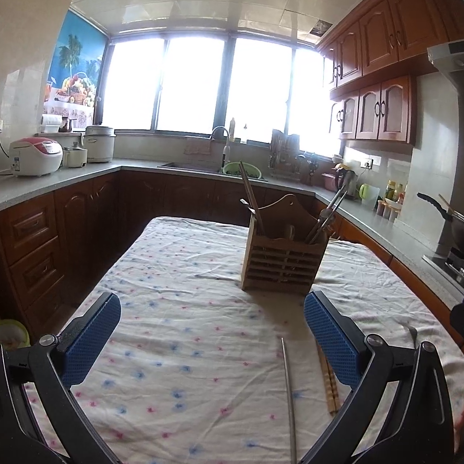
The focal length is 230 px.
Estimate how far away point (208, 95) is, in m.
1.990
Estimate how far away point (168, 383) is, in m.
0.218
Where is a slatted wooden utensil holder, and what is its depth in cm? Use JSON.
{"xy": [282, 261], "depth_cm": 39.8}
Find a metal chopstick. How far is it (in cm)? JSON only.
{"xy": [290, 398], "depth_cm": 20.4}
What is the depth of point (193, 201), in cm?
158.2
